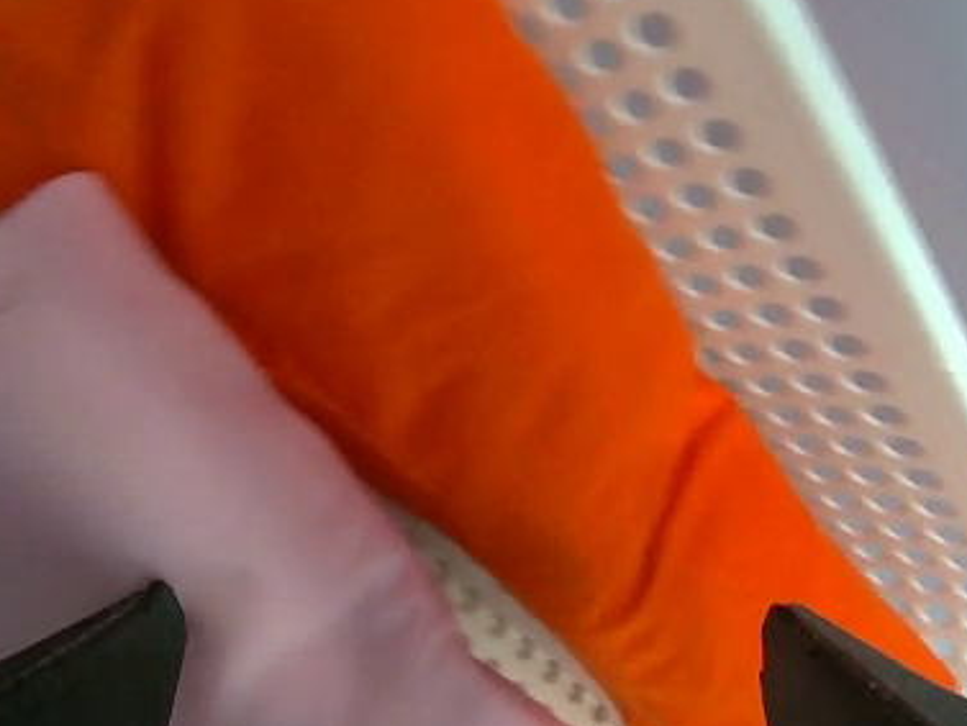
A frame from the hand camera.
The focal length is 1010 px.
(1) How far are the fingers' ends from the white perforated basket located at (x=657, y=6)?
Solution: 9.7 centimeters
